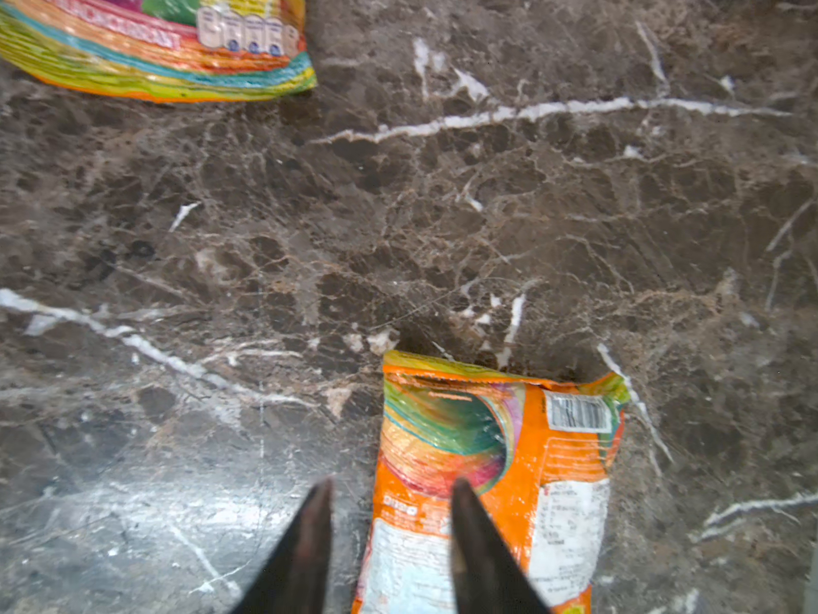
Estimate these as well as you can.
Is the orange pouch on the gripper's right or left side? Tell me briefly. Should be right.
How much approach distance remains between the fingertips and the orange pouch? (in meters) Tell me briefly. Roughly 0.041 m.
